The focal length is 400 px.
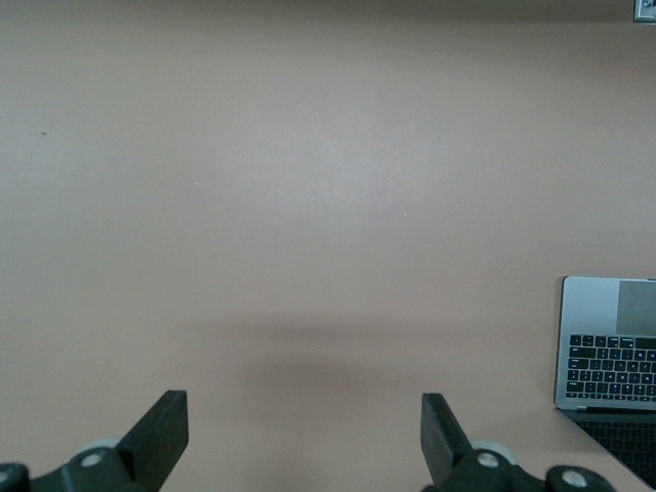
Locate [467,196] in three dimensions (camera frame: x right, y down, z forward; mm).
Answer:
(212, -84, 614)

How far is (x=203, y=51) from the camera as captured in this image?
2.012 ft

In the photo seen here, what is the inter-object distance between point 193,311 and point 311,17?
0.493 meters

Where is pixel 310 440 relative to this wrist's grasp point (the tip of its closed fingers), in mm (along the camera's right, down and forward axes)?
(-24, 245, 475)

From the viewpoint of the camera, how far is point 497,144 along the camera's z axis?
0.608m

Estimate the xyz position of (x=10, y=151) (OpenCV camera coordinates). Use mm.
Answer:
(-513, -159, 631)

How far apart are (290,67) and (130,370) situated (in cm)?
54.8

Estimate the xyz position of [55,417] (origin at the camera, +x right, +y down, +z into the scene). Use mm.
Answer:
(-455, 276, 650)

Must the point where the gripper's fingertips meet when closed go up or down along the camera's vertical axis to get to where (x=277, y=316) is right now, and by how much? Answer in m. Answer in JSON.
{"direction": "down", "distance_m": 0.042}

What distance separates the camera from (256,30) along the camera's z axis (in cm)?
60.9

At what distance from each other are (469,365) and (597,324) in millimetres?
205

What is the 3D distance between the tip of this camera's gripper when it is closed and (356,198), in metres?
0.479

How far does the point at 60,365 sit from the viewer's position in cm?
64.6

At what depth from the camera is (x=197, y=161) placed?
62.3 centimetres

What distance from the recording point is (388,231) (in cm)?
62.0

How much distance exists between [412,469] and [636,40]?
0.747m

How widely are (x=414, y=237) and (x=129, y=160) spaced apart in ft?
1.528

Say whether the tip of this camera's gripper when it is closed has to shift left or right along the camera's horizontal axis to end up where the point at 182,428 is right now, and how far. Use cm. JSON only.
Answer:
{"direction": "left", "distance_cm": 4.5}

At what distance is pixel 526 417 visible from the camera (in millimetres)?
628

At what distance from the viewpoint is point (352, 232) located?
0.621 meters

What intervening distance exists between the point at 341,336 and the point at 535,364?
12.18 inches

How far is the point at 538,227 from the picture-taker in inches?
24.13
